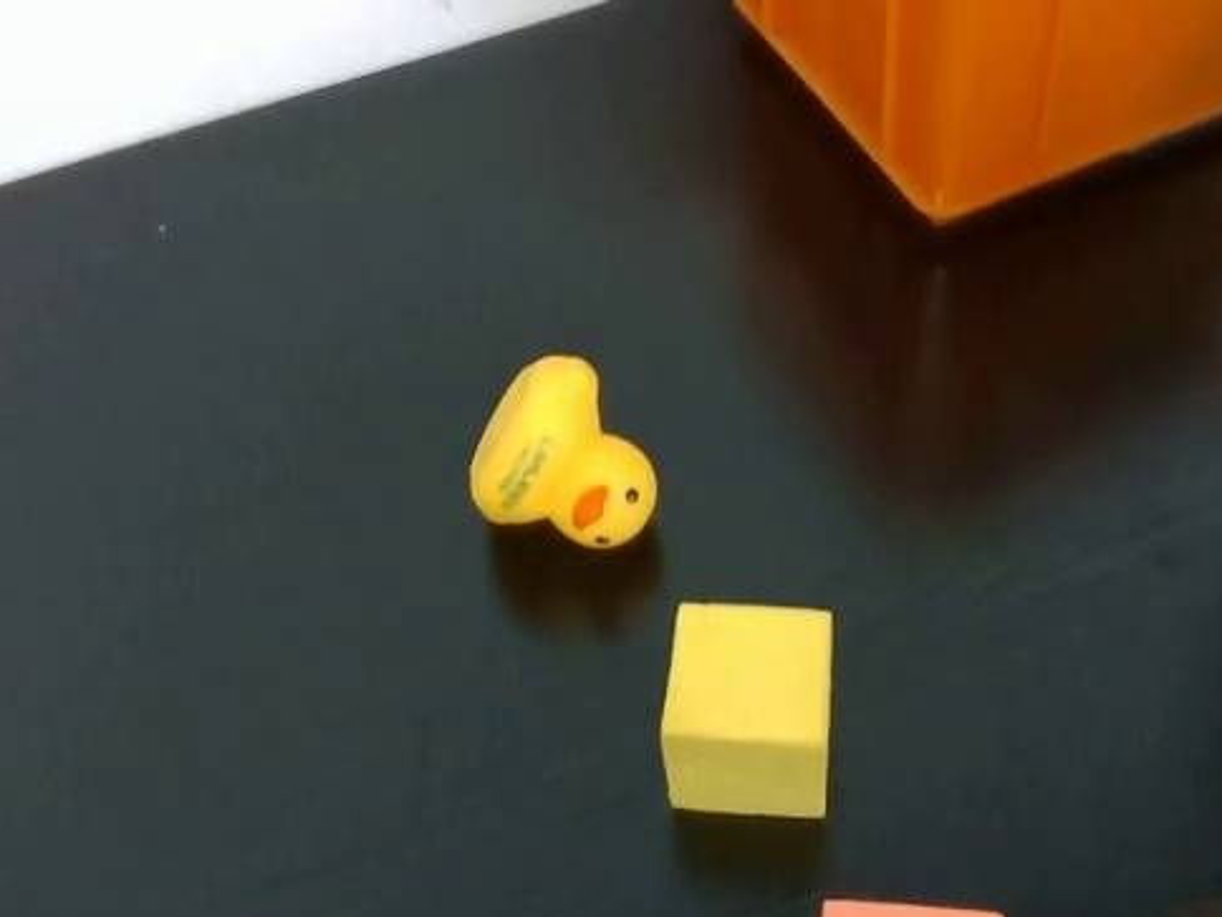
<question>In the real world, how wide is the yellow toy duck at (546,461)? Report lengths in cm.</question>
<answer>4.5 centimeters</answer>
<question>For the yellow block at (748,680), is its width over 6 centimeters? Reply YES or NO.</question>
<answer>NO</answer>
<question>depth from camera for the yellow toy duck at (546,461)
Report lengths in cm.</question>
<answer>40.0 centimeters</answer>
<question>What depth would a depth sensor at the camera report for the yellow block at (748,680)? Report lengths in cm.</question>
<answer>35.3 centimeters</answer>
